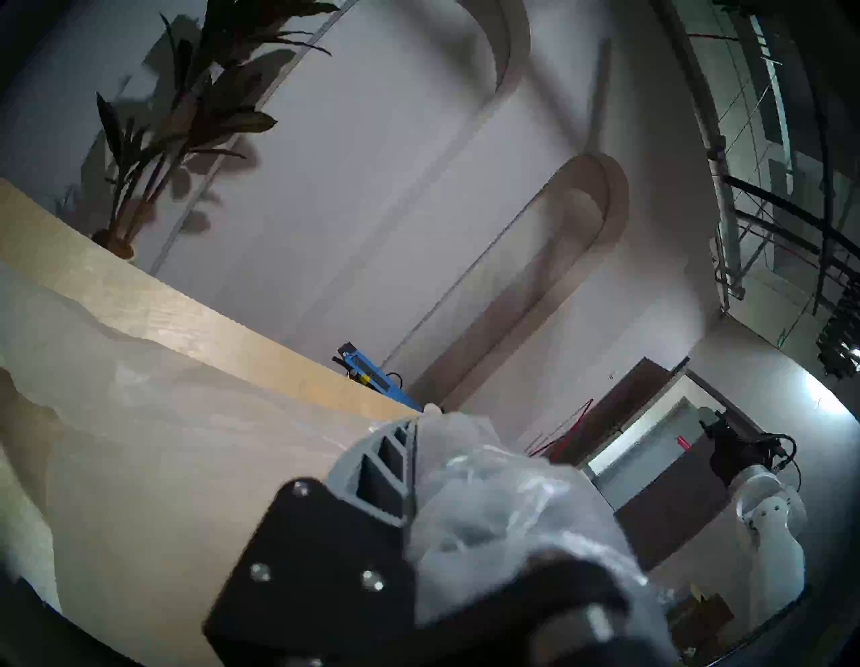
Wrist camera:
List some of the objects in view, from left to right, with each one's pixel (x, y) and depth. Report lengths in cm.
- green potted plant: [215, 82]; 96.1 cm
- blue tool: [359, 368]; 159.6 cm

